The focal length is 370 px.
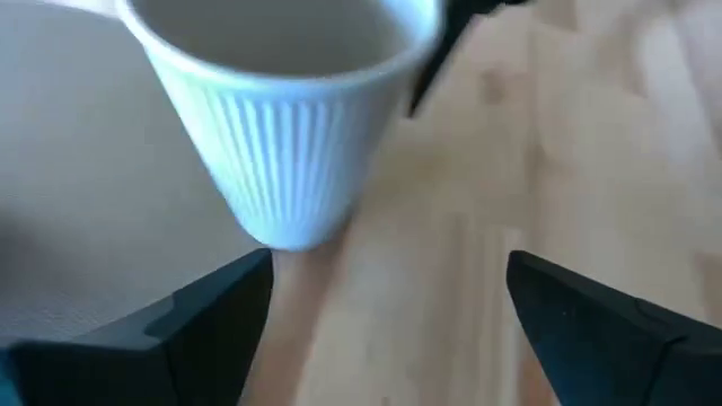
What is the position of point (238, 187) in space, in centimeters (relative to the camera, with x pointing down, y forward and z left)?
(-0.7, 12.7, 4.3)

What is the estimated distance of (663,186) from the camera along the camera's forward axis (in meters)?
0.247

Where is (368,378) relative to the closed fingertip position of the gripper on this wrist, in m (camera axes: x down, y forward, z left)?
(0.060, 0.057, 0.008)

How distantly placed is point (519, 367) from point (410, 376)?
5.5 cm

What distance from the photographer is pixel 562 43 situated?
321 mm

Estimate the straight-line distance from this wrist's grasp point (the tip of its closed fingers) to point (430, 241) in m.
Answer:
0.099

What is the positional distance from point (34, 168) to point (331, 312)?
0.603 ft

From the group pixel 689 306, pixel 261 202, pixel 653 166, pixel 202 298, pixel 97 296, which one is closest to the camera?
pixel 202 298

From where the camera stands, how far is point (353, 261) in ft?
0.638

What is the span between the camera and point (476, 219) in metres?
0.215

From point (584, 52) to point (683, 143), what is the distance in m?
0.110

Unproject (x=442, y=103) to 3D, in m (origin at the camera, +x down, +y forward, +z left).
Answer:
(-0.073, 0.259, -0.056)

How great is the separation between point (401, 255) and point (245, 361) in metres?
0.121

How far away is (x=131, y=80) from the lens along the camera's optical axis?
0.239 metres

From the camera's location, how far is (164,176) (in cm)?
20.9

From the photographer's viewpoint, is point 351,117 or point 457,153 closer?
point 351,117

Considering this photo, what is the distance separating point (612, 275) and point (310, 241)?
0.172m

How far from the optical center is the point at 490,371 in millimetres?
174

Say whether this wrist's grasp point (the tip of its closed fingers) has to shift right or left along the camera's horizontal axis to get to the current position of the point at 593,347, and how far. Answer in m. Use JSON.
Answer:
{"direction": "right", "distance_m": 0.037}

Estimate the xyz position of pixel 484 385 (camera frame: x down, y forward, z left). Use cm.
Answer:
(8.4, 17.0, -5.7)

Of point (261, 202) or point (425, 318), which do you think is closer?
point (261, 202)

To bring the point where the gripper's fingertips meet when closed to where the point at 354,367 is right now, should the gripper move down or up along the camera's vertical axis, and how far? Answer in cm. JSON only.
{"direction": "down", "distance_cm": 5.5}

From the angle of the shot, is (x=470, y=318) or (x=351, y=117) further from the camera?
(x=470, y=318)

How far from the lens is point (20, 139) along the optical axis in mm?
209

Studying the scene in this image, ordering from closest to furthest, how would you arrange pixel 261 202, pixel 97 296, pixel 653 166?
pixel 261 202 < pixel 97 296 < pixel 653 166

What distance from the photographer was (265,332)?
173mm

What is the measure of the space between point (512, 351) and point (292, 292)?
0.371 ft
